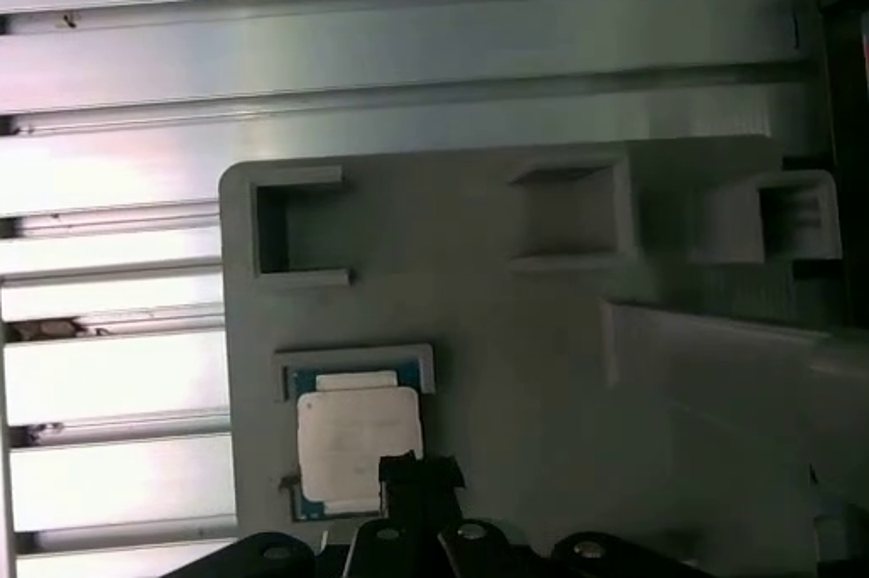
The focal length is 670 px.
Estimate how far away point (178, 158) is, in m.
0.257
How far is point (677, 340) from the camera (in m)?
0.198
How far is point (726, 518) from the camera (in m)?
0.251
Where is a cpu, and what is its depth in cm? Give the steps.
Position in the image: (354, 431)
Edges: (298, 448), (421, 438)
Size in pixels = sqrt((421 - 298)^2 + (448 - 438)^2) = 123 px
True size ≈ 4.3 cm
Distance from the camera = focal length * true size / size in pixels = 670 * 4.3 / 123 = 23.4 cm
